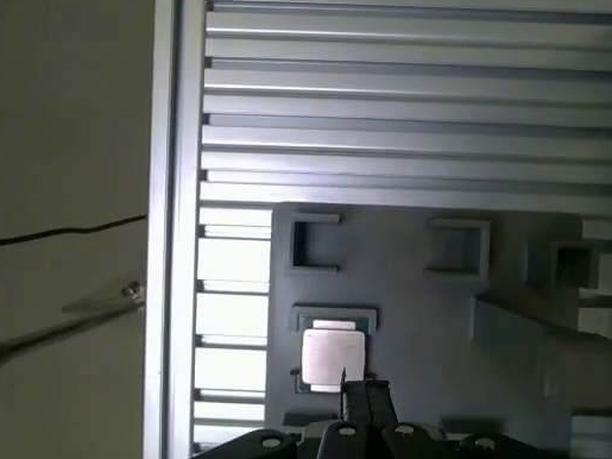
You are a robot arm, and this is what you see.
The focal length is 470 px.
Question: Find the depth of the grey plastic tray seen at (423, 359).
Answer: Roughly 32.2 centimetres.

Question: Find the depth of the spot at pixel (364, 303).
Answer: Roughly 32.5 centimetres.

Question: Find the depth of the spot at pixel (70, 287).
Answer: Roughly 119.1 centimetres.

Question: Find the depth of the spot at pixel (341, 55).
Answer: Roughly 33.7 centimetres.

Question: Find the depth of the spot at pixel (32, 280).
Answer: Roughly 119.8 centimetres.

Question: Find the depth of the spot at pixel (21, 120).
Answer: Roughly 121.4 centimetres.

